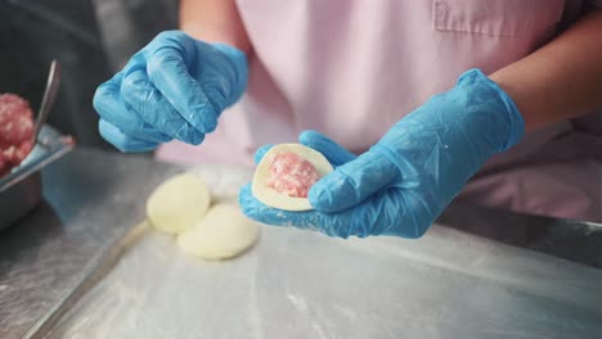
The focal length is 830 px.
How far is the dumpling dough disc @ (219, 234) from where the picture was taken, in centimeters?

70.9 centimeters or so.

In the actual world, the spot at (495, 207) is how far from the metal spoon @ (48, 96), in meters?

~0.408 meters

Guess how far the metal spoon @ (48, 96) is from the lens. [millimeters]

The metal spoon @ (48, 96) sits about 739 millimeters away.

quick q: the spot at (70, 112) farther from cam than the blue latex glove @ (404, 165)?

yes

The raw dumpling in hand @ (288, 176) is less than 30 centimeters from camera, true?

no

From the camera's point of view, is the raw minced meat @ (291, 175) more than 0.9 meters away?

no

